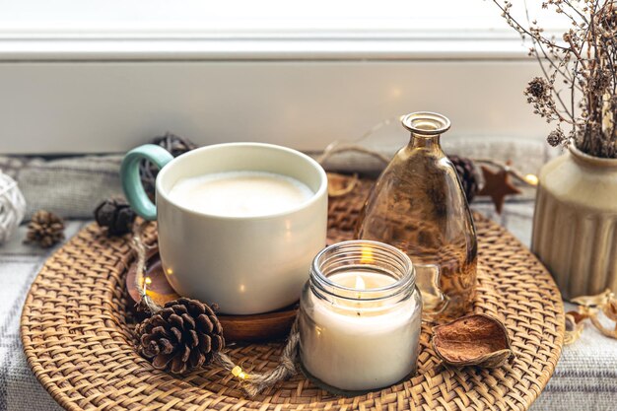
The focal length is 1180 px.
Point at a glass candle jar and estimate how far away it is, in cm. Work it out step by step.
Location: (360, 317)
Opposite edges: (354, 390), (366, 240)
Size in the image = √((366 − 354)² + (390 − 240)²) = 150 px
Actual size ≈ 8.9 cm
Depth = focal length × actual size / size in the image = 1180 × 8.9 / 150 = 70.0 cm
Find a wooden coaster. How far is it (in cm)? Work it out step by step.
Location: (229, 322)
Opposite edges: (128, 273), (286, 336)
Size in the image = √((286 − 128)² + (336 − 273)²) = 170 px
Actual size ≈ 10.7 cm
Depth = focal length × actual size / size in the image = 1180 × 10.7 / 170 = 74.3 cm
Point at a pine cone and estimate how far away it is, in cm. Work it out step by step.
Location: (180, 336)
Opposite edges: (138, 347), (221, 326)
Size in the image = √((221 − 138)² + (347 − 326)²) = 86 px
Actual size ≈ 5.1 cm
Depth = focal length × actual size / size in the image = 1180 × 5.1 / 86 = 70.0 cm
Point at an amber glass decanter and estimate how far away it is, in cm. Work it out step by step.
Location: (427, 219)
Opposite edges: (405, 116), (448, 317)
Size in the image = √((448 − 405)² + (317 − 116)²) = 206 px
Actual size ≈ 13.4 cm
Depth = focal length × actual size / size in the image = 1180 × 13.4 / 206 = 76.8 cm
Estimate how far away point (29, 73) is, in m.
0.909
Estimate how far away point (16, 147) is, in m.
0.945
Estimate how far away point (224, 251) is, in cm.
71.1
